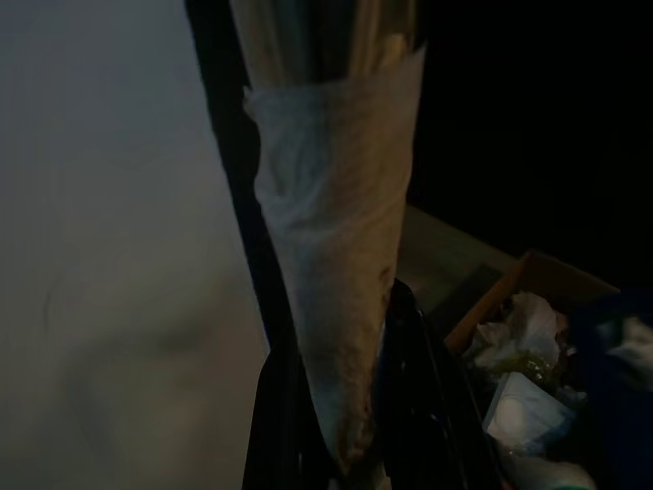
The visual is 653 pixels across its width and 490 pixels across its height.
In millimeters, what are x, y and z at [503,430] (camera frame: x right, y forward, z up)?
(249, 591, -265)

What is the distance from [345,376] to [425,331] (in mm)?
18

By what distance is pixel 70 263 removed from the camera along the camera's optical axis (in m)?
0.22

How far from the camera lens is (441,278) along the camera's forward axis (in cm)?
92.0

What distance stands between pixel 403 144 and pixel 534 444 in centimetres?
66.7

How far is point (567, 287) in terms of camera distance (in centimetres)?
77.0

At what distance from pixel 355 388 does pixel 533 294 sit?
2.549 feet

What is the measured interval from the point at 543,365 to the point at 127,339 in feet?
2.08

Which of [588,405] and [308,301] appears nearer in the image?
[308,301]

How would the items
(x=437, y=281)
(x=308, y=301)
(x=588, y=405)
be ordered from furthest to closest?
(x=437, y=281), (x=588, y=405), (x=308, y=301)

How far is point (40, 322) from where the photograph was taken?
0.23 m

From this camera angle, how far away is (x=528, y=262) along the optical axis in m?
0.80

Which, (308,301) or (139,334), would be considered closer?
(308,301)

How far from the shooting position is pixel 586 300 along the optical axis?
2.488 feet

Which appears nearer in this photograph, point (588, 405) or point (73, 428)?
point (73, 428)

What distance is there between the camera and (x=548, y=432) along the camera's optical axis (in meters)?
0.59

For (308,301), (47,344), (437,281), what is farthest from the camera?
(437,281)

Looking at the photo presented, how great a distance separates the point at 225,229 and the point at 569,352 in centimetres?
69.9

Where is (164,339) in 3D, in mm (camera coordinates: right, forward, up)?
(-110, 279, -64)

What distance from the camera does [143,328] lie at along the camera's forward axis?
26.5 centimetres

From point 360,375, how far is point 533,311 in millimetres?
749

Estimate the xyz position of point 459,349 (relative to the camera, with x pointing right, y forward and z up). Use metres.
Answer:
(0.235, 0.750, -0.190)

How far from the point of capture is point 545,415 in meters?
0.60
